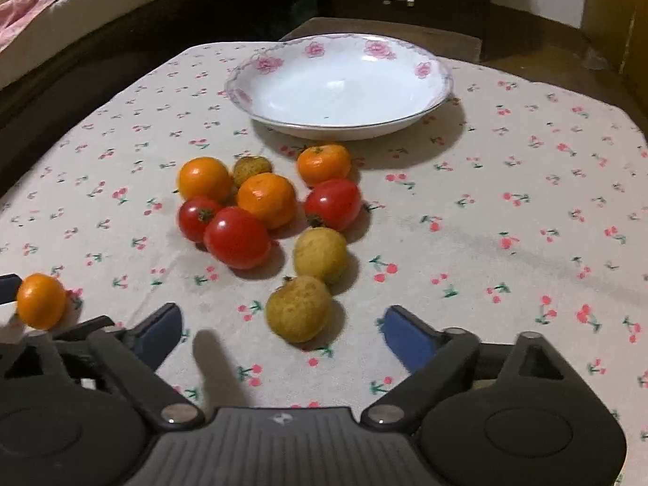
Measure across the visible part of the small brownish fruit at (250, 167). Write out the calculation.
True size: about 2.5 cm
Edge pixels: (233, 176), (268, 159)
Size in the image = sqrt((268 - 233)^2 + (176 - 159)^2) = 39 px
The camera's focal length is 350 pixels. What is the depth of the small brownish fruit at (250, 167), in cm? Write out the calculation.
Depth = focal length * true size / size in the image = 350 * 2.5 / 39 = 22.4 cm
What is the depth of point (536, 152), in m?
0.21
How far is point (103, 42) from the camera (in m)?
0.39
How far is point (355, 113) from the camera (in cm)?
26.4
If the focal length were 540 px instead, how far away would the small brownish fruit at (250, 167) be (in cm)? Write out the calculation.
Depth = focal length * true size / size in the image = 540 * 2.5 / 39 = 34.6 cm
